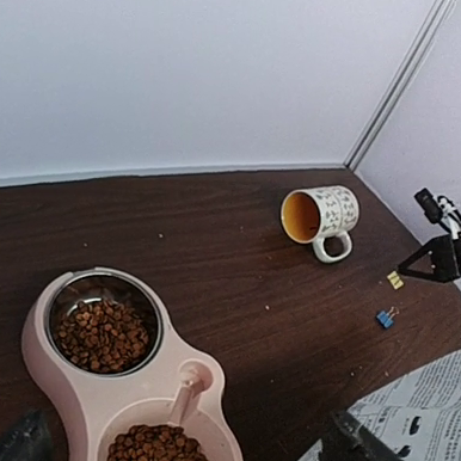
> Tool tip moves 10 inches along its heading. Still short of the pink double bowl seen at (x=174, y=388) afterwards?
Nope
> The pink double bowl seen at (x=174, y=388), left of the hand or right of it?
left
